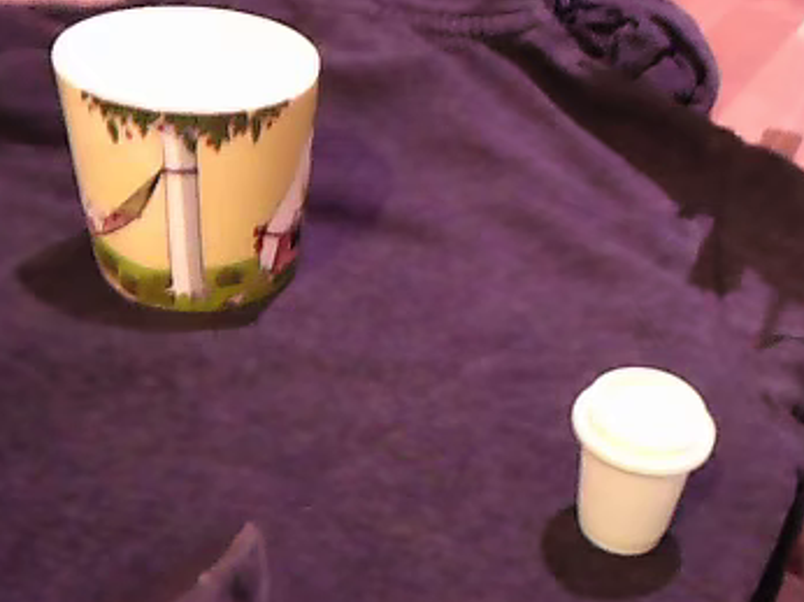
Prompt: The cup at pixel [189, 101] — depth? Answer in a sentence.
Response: The z-distance from the camera to the cup at pixel [189, 101] is 320 millimetres.

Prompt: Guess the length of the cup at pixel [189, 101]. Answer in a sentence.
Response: Based on the photo, the length of the cup at pixel [189, 101] is estimated at 108 millimetres.

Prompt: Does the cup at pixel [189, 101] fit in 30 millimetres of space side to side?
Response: No

